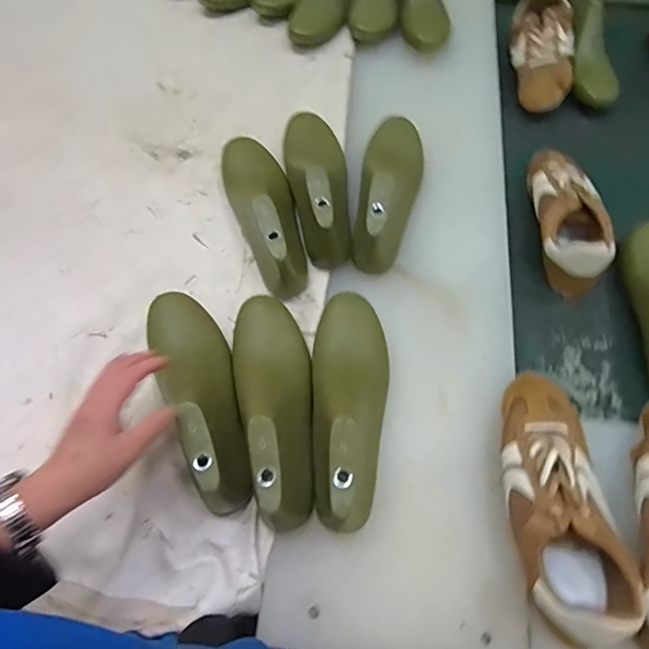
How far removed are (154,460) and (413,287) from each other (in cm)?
36.1

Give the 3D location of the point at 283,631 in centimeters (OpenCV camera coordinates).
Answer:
(-3.7, 27.8, 44.4)

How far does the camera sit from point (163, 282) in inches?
24.73

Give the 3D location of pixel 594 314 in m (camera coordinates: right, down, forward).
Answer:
(0.351, -0.013, 0.638)

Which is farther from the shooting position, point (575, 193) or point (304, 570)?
point (575, 193)

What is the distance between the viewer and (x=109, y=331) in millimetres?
580

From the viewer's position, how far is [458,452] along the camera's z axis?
493 mm

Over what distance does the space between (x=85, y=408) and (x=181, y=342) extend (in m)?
0.151

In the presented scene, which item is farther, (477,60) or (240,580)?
(477,60)

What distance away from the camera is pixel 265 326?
0.542 metres

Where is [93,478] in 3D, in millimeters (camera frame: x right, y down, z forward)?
(-178, 118, 377)

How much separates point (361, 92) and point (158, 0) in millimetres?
462

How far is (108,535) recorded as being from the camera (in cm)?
48.4

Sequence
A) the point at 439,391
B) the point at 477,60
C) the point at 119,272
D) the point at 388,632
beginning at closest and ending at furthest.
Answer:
the point at 388,632, the point at 439,391, the point at 119,272, the point at 477,60

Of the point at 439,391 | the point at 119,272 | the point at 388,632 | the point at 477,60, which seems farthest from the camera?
the point at 477,60

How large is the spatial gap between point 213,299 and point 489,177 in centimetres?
42.2

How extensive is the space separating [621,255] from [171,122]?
2.227 ft

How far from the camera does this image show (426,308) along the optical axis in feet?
1.981

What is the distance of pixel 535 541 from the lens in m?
0.422

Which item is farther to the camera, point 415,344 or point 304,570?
point 415,344

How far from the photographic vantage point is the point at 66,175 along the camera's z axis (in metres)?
0.754

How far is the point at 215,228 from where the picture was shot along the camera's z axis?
2.172 ft

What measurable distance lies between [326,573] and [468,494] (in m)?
0.155
